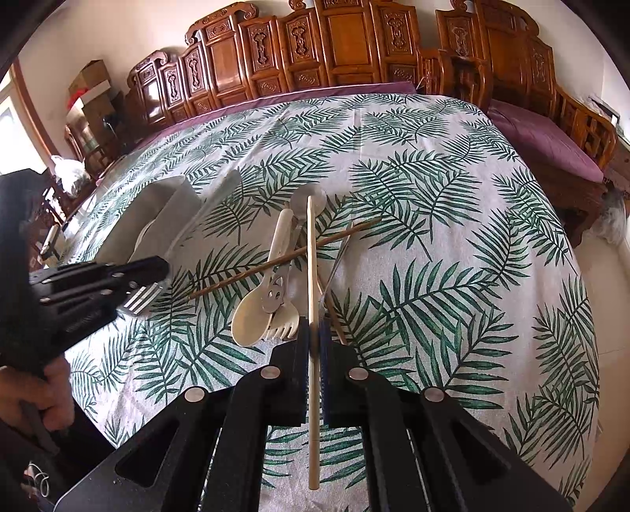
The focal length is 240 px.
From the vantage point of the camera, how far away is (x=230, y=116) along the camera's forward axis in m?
0.60

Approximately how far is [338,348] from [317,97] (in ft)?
3.60

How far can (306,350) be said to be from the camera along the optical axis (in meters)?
0.10

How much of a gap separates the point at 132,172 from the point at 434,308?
2.826 ft

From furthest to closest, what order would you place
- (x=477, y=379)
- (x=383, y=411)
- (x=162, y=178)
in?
(x=162, y=178)
(x=477, y=379)
(x=383, y=411)

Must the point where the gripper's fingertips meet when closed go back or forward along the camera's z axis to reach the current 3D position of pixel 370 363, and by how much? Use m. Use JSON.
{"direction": "forward", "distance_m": 0.042}

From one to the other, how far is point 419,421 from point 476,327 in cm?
14.5

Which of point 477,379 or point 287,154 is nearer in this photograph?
point 477,379

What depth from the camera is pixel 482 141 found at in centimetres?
31.8

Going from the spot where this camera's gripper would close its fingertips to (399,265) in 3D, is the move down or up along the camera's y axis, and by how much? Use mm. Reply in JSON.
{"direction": "up", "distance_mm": 37}

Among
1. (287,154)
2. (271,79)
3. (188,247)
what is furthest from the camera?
(271,79)

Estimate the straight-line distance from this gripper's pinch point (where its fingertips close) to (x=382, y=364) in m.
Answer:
0.08

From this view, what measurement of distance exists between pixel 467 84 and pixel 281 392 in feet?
3.15

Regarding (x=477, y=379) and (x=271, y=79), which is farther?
(x=271, y=79)

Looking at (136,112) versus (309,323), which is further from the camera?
(136,112)

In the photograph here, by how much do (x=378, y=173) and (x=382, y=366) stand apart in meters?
0.24

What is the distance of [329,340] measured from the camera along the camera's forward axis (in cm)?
10.1

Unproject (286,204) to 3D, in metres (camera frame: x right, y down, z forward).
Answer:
(-0.033, -0.076, 0.290)

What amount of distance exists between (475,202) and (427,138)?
0.560ft

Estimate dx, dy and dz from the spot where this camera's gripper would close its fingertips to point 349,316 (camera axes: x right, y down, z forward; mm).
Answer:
(29, 6, 68)

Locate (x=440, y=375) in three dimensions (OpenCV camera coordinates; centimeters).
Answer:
(9.7, 8.3, 15.2)

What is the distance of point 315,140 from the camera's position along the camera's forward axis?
384 mm

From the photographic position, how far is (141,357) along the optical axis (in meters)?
0.21

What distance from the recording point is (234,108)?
1.05 meters

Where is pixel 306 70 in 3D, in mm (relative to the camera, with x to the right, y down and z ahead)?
(-38, -1004, 947)

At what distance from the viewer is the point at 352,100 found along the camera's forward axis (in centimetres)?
49.3

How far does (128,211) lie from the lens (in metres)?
0.30
